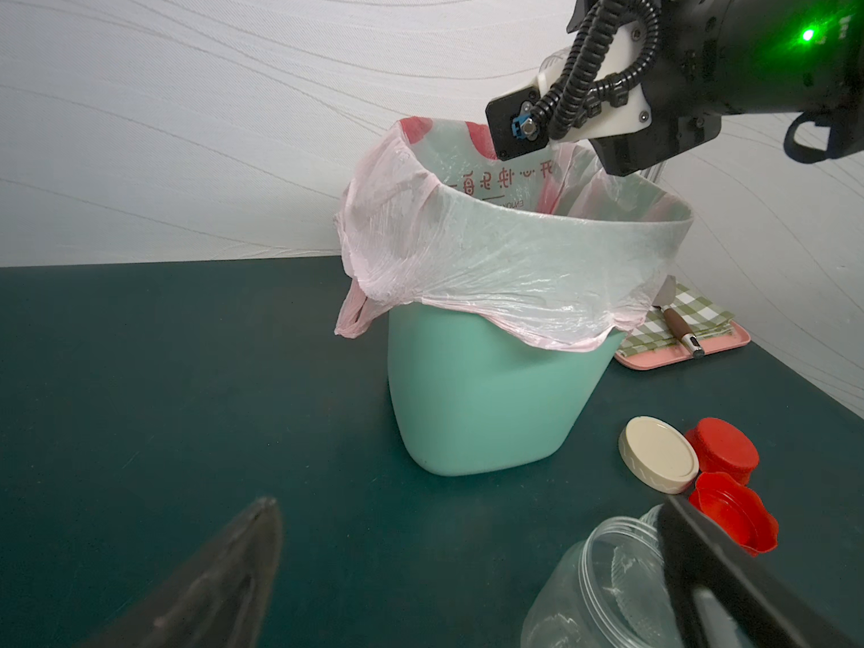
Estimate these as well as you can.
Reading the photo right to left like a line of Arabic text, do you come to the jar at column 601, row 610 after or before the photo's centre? Before
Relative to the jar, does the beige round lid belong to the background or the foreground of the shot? The background
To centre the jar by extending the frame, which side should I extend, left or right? Right
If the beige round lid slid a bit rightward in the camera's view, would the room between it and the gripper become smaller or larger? Larger
